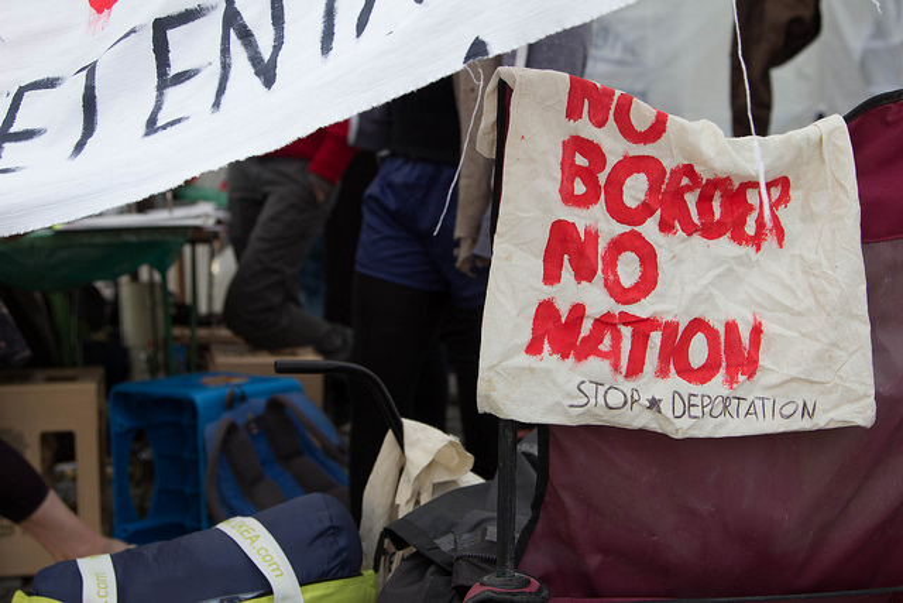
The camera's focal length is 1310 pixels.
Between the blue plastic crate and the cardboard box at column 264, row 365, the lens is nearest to the blue plastic crate.
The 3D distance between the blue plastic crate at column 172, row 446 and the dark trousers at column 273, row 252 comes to three feet.
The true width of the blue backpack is one foot.
